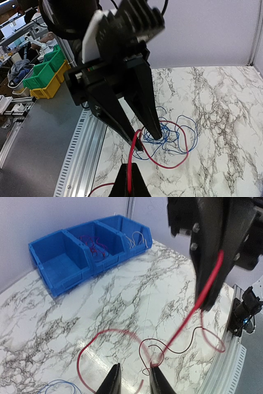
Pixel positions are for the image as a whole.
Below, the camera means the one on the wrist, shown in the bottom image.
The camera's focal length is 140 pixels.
What's the straight-line gap from fingertip to the blue bin at pixel (66, 285)? [millimeters] A rough figure will do. Don't use digits. Three hundred sixty-six millimetres.
